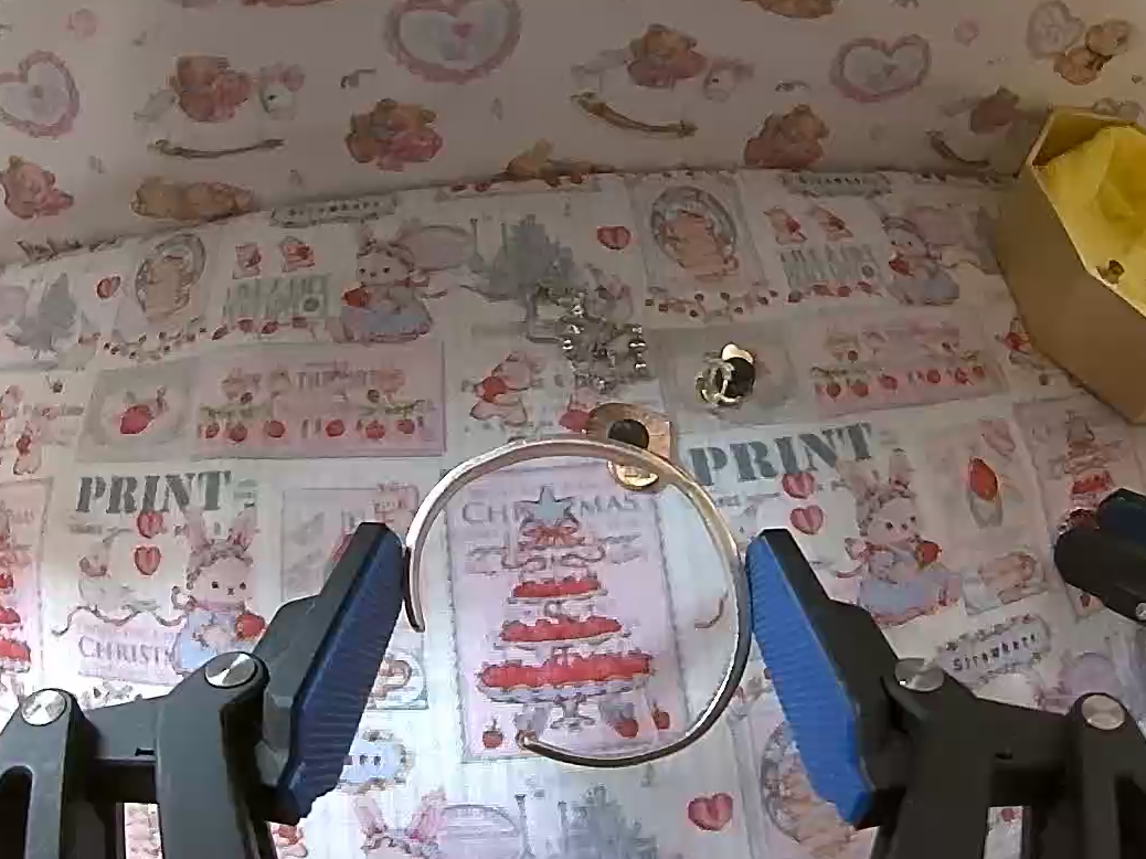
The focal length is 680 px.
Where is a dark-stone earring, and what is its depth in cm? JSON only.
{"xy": [725, 378], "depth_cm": 18.2}
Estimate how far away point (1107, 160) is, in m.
0.201
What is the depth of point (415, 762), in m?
0.136
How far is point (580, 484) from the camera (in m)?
0.173
